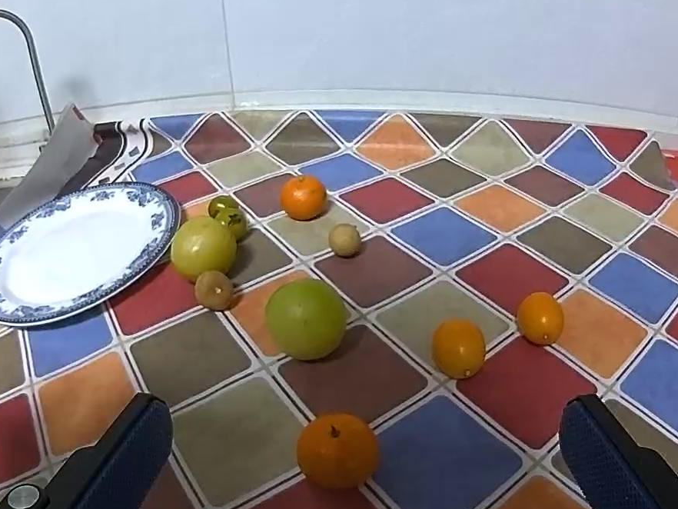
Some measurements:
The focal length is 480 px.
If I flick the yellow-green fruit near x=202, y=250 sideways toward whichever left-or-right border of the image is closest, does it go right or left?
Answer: left
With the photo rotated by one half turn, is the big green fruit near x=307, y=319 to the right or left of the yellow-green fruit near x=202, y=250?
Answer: left
